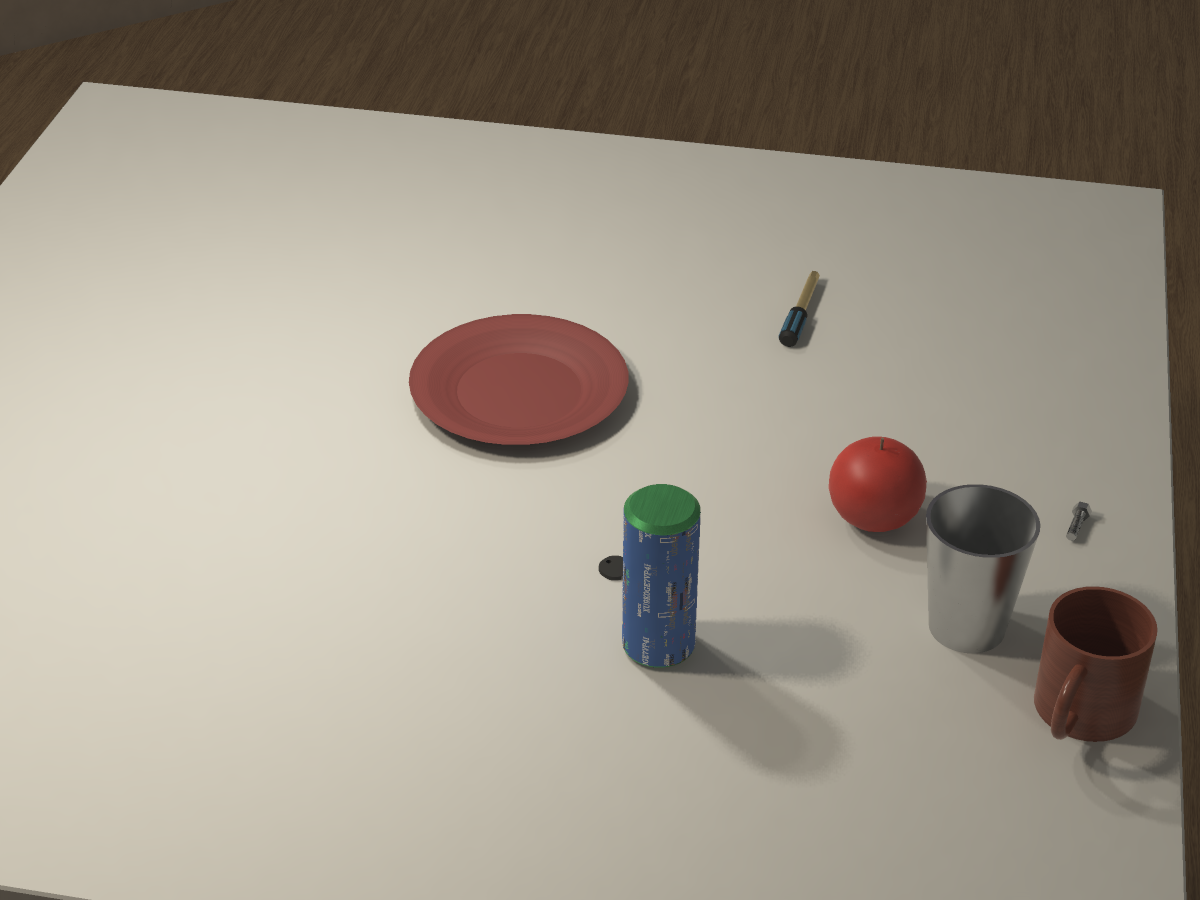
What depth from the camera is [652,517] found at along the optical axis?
1.43 m

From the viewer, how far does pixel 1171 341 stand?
317.2 cm

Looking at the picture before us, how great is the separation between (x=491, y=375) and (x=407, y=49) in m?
2.25

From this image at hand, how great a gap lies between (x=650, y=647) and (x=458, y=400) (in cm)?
35.1

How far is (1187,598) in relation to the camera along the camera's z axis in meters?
2.72

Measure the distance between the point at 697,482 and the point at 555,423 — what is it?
0.13m

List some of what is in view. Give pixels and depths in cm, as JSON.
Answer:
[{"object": "plate", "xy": [518, 379], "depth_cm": 176.8}, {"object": "cup", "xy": [972, 580], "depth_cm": 146.0}]

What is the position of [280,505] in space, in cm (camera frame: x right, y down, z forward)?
(-25.1, 4.4, 164.4)

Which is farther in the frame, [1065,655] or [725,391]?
[725,391]

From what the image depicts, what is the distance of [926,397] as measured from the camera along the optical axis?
5.761ft

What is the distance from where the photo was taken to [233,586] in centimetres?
157.0

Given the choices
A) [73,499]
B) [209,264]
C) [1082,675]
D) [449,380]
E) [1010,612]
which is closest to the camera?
[1082,675]

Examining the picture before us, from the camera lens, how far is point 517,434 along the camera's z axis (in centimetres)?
169.6

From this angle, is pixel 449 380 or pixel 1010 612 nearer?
pixel 1010 612

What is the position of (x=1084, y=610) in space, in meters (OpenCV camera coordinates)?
(0.339, 0.112, 1.464)

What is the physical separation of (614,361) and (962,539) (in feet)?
1.24

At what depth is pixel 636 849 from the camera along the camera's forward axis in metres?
1.37

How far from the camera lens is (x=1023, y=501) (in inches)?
58.62
